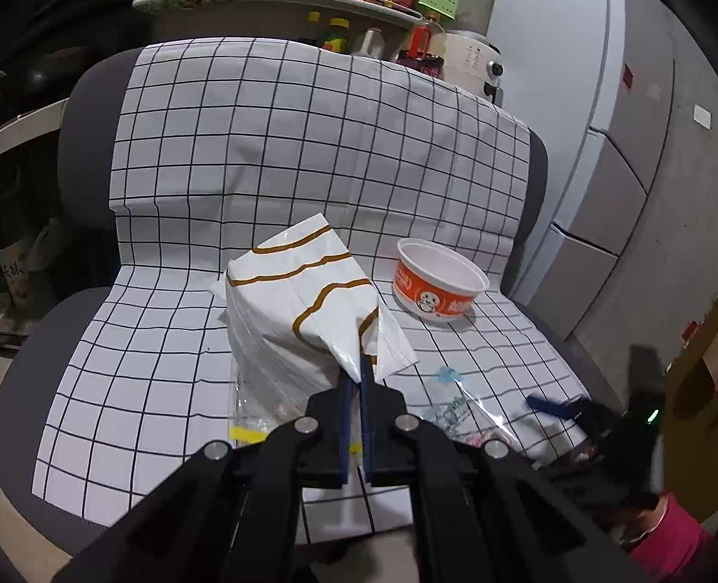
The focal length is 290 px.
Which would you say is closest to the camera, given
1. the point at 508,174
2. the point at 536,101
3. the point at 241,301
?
the point at 241,301

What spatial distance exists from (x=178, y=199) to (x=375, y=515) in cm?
39.9

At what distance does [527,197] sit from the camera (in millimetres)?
471

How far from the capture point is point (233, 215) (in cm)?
34.2

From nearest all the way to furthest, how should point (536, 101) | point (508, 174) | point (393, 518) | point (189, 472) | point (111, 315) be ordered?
point (189, 472) < point (393, 518) < point (111, 315) < point (508, 174) < point (536, 101)

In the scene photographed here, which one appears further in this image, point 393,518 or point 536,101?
point 536,101

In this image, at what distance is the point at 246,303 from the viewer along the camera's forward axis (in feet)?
0.455

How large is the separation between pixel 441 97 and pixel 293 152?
0.854 feet

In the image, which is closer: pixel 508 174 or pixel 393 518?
pixel 393 518

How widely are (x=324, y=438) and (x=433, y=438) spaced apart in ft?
0.102

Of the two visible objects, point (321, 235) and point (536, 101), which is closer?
point (321, 235)

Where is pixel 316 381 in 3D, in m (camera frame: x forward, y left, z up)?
(0.127, 0.020, -0.042)

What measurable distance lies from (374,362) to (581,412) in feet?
0.785

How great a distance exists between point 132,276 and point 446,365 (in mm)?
453

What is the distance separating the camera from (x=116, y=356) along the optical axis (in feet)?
0.725

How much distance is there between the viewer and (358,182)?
380mm

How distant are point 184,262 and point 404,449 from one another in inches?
15.77

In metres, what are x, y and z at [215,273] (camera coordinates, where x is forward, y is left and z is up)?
(0.379, 0.209, 0.027)

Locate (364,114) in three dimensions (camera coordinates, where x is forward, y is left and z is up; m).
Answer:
(0.337, -0.008, 0.242)

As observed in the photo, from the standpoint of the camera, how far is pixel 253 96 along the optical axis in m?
0.280

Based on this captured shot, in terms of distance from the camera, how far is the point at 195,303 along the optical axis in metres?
0.325

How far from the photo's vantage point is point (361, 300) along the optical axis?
0.137m

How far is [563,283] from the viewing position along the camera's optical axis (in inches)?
25.37
